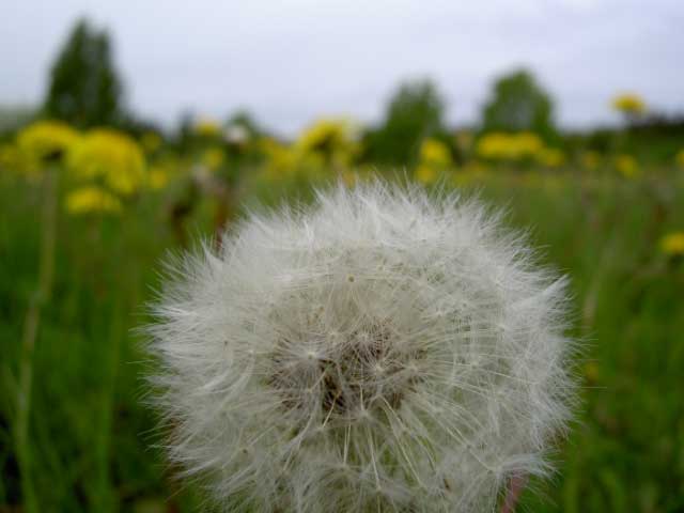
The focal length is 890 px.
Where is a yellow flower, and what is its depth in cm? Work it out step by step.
Location: (109, 160)
Edges: (73, 146), (145, 176)
Apparent size = sqrt((145 - 73)^2 + (176 - 146)^2) = 78 px
Actual size: about 3.8 cm
Distance = focal length * actual size / apparent size = 890 * 3.8 / 78 = 43.4 cm
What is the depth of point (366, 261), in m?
0.249
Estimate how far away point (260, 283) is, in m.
0.249
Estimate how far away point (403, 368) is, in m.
0.246
